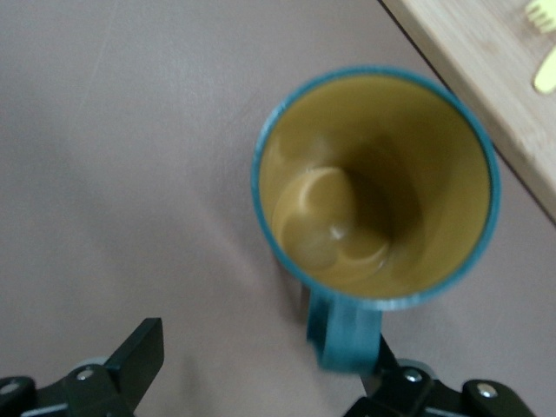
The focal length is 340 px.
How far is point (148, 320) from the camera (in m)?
0.145
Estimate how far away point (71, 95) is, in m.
0.220
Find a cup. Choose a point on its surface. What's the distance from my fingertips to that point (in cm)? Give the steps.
Where the fingertips would meet: at (259, 339), depth ≈ 16.4 cm
Cup: at (375, 182), depth ≈ 19.1 cm
Ahead = object depth − fingertip depth = 19.1 − 16.4 = 2.7 cm
Right of the fingertips ≈ 6.4 cm
Down from the fingertips ≈ -7.9 cm
Distance = √(ahead² + right² + down²) = √(2.7² + 6.4² + (-7.9)²) = 10.5 cm
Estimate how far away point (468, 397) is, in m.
0.095
